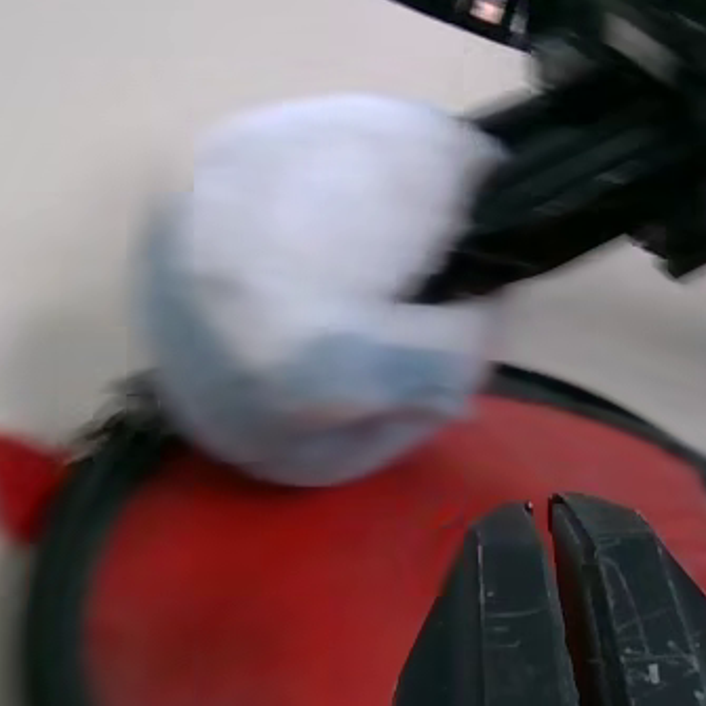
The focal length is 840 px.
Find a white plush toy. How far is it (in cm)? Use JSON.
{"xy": [306, 376], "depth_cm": 13.8}
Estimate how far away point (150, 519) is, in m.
0.166
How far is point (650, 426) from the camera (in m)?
0.234
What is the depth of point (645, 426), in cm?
23.3
